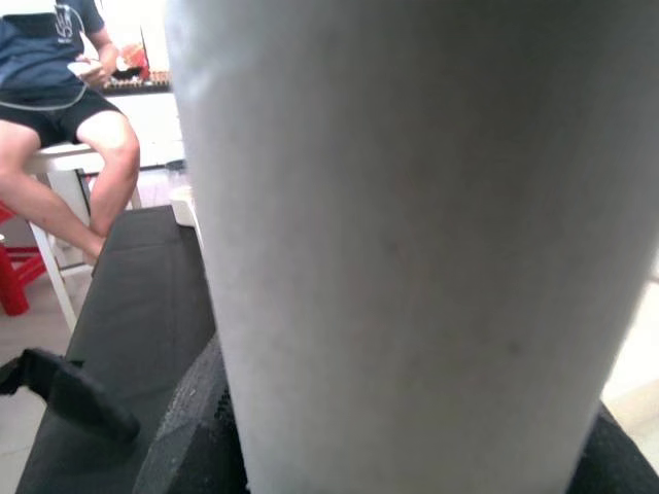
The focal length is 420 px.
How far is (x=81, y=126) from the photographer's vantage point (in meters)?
1.056

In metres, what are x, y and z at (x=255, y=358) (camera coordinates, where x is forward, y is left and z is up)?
(0.056, 0.010, -0.016)

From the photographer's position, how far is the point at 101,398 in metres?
0.224

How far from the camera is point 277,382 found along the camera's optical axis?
2.19 inches

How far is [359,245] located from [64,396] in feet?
0.800

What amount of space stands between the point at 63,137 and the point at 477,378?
1.297 meters

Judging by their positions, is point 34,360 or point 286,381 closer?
point 286,381

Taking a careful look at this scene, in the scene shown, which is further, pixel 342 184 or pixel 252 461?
pixel 252 461

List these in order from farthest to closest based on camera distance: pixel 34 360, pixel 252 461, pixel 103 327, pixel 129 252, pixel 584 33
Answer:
pixel 129 252, pixel 103 327, pixel 34 360, pixel 252 461, pixel 584 33

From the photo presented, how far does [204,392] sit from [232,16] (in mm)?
54

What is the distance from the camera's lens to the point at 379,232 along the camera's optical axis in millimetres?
43

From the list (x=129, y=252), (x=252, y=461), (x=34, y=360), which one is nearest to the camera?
(x=252, y=461)

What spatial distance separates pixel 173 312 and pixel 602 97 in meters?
0.408

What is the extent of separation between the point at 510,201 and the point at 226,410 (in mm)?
52

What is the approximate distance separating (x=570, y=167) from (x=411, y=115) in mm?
17

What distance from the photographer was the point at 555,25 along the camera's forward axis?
0.115 ft

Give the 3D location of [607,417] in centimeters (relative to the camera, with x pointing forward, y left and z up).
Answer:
(6.7, -4.5, -2.8)

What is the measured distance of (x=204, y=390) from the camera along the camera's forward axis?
0.067 metres

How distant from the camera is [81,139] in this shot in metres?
1.062

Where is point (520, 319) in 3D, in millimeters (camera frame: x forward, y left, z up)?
(47, -21, -9)

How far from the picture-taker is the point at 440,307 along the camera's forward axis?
46mm

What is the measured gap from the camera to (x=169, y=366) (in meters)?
0.328
